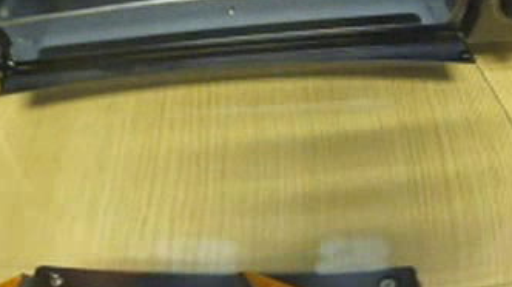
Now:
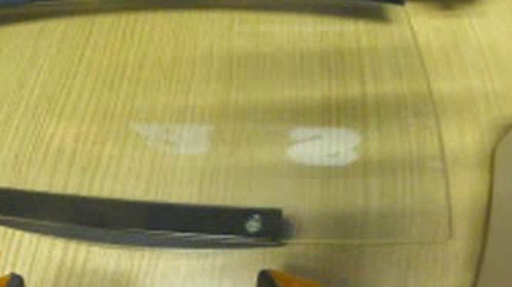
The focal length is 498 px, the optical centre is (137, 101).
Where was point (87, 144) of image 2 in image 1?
[181, 224]
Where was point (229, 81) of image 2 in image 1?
[314, 150]
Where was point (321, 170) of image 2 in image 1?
[413, 231]
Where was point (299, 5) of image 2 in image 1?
[370, 65]
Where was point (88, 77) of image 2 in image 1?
[172, 155]
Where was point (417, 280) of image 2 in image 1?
out of view
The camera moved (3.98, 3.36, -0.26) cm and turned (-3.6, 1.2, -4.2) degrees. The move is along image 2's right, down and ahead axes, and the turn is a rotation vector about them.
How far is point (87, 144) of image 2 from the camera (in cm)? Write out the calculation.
In image 1: (181, 224)
Lens distortion: too large to triangulate
Depth ≈ 26.4 cm
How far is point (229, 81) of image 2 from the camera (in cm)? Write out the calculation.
In image 1: (314, 150)
Lens distortion: too large to triangulate
Depth ≈ 26.5 cm
